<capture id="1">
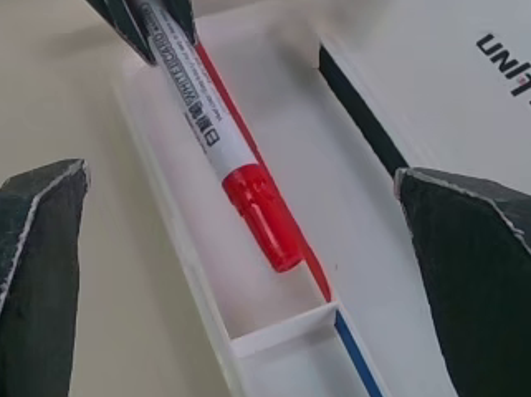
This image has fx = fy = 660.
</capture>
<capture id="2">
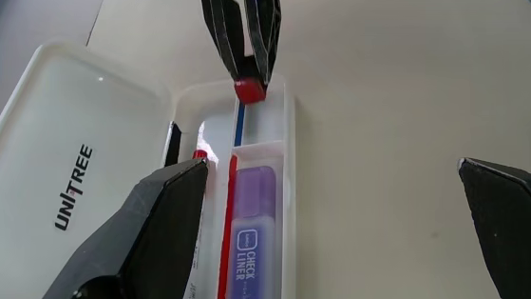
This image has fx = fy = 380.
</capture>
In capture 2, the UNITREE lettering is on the left.
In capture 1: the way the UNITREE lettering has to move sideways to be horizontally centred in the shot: left.
